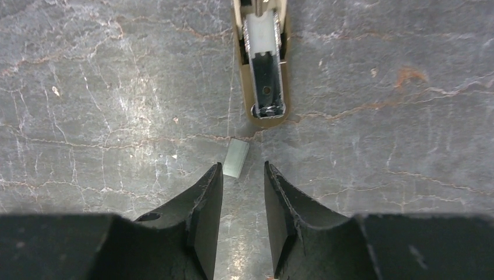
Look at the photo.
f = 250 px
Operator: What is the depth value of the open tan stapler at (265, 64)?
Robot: 5.0in
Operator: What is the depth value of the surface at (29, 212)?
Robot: 6.9in
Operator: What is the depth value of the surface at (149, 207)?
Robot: 6.9in
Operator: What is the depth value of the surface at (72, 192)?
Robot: 6.7in
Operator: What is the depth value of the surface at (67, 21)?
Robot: 5.4in
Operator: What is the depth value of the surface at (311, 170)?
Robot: 6.6in
